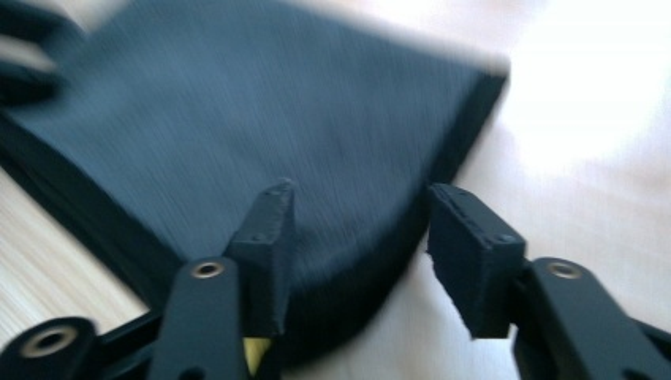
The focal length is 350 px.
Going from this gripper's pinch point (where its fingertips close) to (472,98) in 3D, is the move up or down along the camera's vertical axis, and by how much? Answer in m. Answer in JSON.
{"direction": "up", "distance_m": 0.044}

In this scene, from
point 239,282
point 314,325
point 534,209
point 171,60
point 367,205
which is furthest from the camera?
point 171,60

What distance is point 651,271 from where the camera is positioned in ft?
0.400

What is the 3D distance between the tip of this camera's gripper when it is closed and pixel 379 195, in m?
0.009

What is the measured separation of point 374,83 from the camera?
156mm

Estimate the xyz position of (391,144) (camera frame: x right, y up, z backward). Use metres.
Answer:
(0.022, 0.017, -0.133)

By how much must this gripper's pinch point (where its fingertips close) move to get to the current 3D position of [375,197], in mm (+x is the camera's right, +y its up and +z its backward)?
(5, 4, -5)

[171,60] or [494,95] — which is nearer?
[494,95]

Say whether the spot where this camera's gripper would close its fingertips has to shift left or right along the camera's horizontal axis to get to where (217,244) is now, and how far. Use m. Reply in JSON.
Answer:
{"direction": "left", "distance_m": 0.047}

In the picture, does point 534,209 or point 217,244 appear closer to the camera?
point 217,244

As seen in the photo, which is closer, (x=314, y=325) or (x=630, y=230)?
(x=314, y=325)

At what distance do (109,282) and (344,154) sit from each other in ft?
0.309

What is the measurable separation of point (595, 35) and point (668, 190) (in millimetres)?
104

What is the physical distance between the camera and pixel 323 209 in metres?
0.117

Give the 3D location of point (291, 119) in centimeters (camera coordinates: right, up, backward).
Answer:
(-1.8, 3.0, -14.8)

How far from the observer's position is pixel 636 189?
140mm

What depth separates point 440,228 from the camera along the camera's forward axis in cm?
8.5

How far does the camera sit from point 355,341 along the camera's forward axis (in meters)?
0.097

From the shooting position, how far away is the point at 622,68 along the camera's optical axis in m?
0.178

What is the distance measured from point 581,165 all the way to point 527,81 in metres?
0.054

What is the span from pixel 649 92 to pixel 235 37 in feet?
0.687

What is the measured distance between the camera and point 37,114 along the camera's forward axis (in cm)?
15.0

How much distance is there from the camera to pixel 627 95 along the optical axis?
0.550 ft

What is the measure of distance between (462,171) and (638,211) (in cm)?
6.9

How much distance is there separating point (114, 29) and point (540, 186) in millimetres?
225

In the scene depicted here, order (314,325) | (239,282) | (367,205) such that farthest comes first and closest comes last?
(367,205), (314,325), (239,282)

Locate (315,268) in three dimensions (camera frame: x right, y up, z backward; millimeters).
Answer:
(-6, -23, -101)
